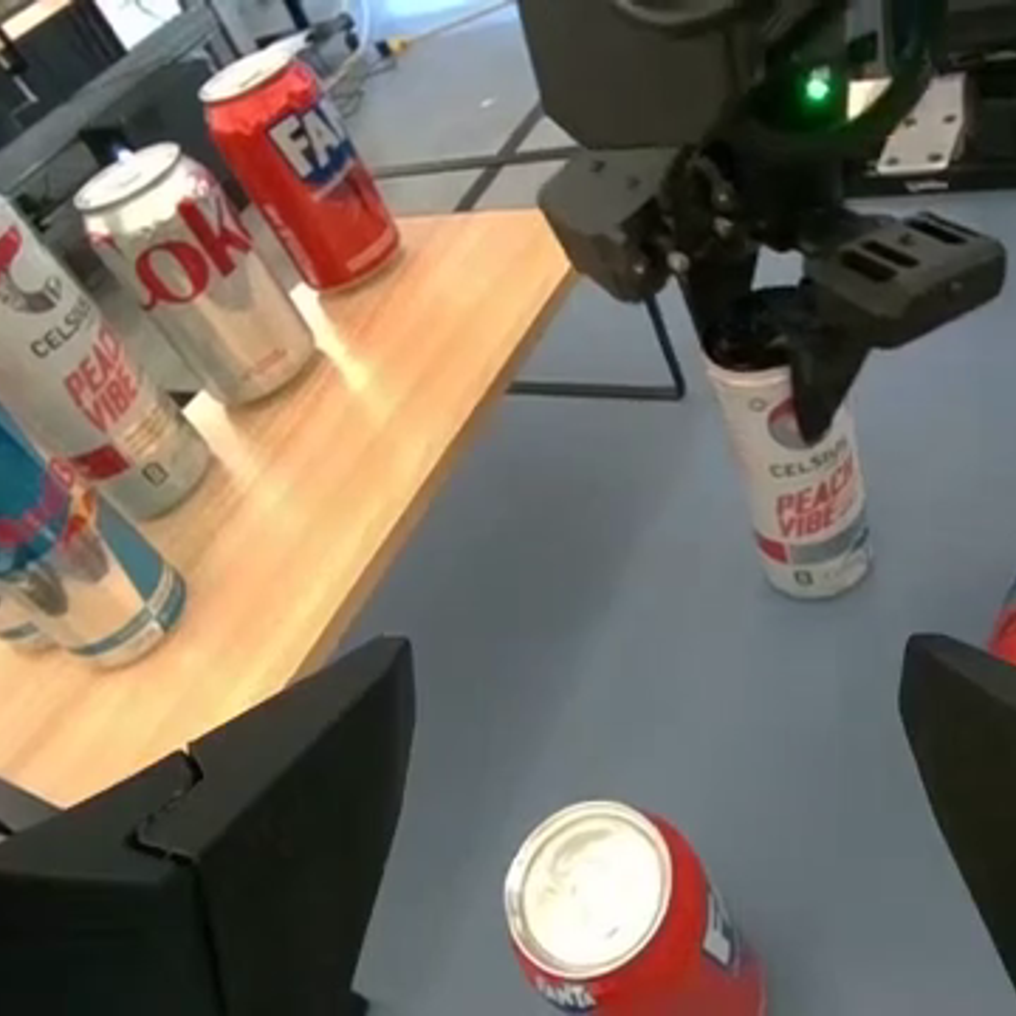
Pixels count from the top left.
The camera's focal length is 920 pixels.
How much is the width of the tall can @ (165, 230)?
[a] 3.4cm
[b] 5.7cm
[b] 5.7cm
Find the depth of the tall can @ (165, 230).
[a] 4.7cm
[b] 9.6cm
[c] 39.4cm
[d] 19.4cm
[c] 39.4cm
